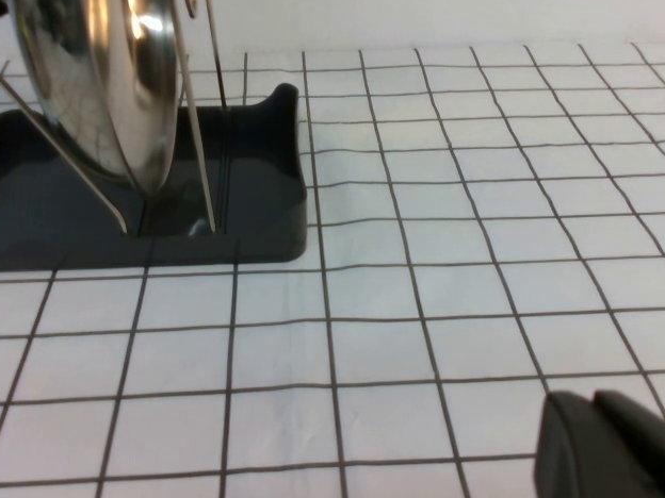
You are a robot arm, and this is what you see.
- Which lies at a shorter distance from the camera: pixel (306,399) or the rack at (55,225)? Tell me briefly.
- Should be pixel (306,399).
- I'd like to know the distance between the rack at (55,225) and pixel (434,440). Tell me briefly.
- 25.8 centimeters or so.
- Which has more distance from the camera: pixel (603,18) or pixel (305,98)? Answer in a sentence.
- I'd go with pixel (603,18).
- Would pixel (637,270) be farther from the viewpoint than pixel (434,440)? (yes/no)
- yes
